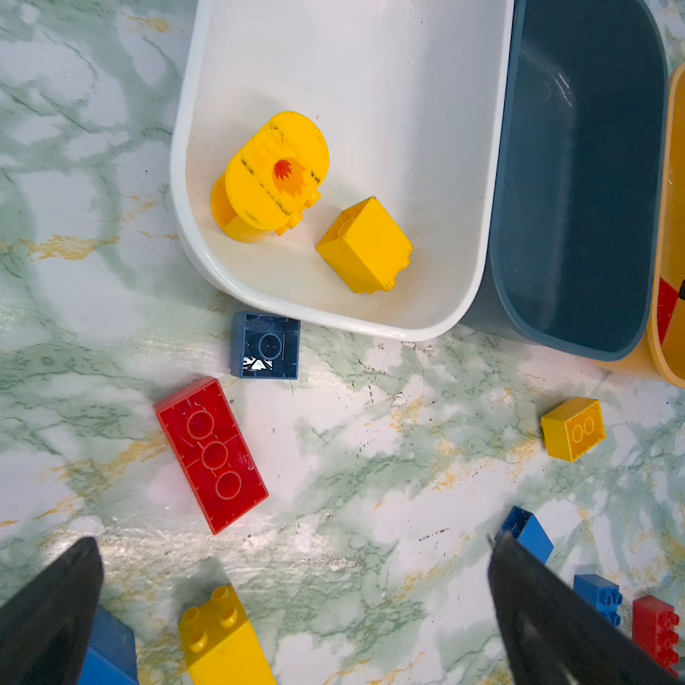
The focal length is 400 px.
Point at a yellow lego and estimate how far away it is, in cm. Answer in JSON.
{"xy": [227, 661], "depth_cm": 18.6}
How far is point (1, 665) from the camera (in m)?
0.064
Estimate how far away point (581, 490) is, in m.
0.353
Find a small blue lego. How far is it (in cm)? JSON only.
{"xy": [266, 336], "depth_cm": 21.5}
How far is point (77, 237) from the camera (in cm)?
19.0
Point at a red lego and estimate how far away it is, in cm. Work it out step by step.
Position in the image: (195, 415)
Edge pixels: (183, 390), (242, 514)
Span in pixels = √((242 - 183)² + (514 - 390)²) = 137 px
Actual span ≈ 6.6 cm
Distance from the camera = focal length · actual span / span in pixels = 400 · 6.6 / 137 = 19.3 cm
